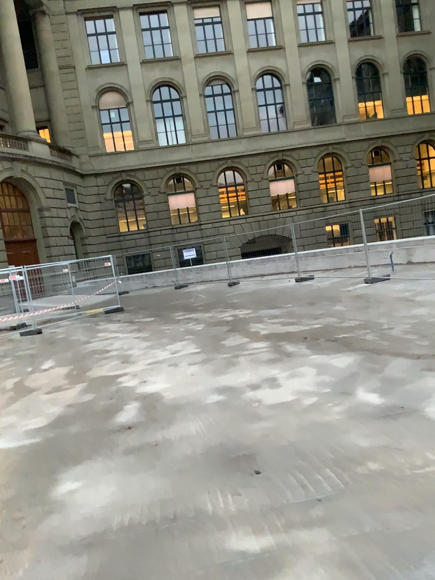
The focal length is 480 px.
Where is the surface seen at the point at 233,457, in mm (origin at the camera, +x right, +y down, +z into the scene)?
(118, 1219, 3365)

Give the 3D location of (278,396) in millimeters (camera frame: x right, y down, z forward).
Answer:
(582, 1057, 4500)

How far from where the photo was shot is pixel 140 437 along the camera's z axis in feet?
13.1

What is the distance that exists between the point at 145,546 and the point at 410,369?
3217 millimetres

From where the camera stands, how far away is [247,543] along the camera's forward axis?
7.68 feet

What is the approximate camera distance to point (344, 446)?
3268 millimetres

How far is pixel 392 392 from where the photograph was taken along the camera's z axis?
415 cm

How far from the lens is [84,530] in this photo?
2689 mm

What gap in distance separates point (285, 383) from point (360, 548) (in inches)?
107

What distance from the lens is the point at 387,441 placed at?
10.6 feet

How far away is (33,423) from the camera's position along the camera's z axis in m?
4.70

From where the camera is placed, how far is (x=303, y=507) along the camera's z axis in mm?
2592

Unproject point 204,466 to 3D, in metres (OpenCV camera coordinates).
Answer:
(-0.09, 1.25, 3.29)

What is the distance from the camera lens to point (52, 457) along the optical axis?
12.6 feet
